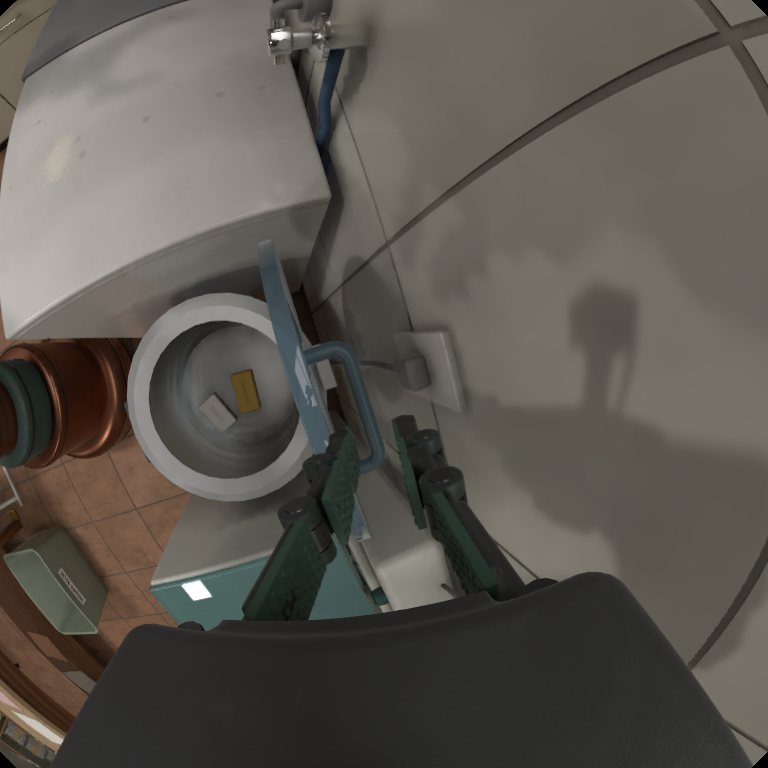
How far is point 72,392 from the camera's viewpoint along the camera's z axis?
619 millimetres

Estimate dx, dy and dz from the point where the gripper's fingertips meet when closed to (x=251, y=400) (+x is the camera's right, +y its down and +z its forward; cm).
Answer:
(-31.5, 0.1, 56.1)

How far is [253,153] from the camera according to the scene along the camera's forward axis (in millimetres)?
323

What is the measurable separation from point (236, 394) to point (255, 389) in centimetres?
4.9

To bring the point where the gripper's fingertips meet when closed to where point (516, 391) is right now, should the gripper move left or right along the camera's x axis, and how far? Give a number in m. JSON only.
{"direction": "right", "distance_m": 0.094}

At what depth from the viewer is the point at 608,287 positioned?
0.112 meters

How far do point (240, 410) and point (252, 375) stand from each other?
3.56 inches

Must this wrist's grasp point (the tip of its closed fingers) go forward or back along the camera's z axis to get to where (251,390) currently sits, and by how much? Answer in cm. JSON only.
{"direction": "forward", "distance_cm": 55.8}

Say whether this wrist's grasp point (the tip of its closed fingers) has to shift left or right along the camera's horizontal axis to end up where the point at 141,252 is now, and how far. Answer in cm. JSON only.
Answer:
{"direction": "left", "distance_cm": 30.2}

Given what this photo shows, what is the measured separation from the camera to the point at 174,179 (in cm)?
29.6

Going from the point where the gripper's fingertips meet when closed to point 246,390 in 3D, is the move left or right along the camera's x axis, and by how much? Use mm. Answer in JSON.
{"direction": "left", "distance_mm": 325}

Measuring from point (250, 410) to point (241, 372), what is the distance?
0.310 ft

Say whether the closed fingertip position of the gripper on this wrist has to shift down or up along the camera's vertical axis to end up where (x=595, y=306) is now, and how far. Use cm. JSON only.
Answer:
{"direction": "up", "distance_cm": 7.4}

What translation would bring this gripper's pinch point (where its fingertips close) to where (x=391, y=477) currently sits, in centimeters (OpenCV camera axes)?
(2.3, 19.0, 59.5)

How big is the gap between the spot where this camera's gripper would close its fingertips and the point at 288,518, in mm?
71

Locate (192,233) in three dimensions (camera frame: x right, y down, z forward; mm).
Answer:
(-239, -187, 319)

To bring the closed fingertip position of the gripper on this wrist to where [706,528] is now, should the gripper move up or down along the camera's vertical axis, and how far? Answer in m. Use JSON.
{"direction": "down", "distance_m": 0.026}

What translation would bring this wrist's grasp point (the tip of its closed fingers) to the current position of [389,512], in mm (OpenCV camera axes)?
(13, 168, 321)

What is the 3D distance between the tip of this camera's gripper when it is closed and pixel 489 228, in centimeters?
14.9

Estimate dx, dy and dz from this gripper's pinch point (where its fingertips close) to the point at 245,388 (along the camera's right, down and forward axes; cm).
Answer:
(-32.7, -2.8, 55.2)
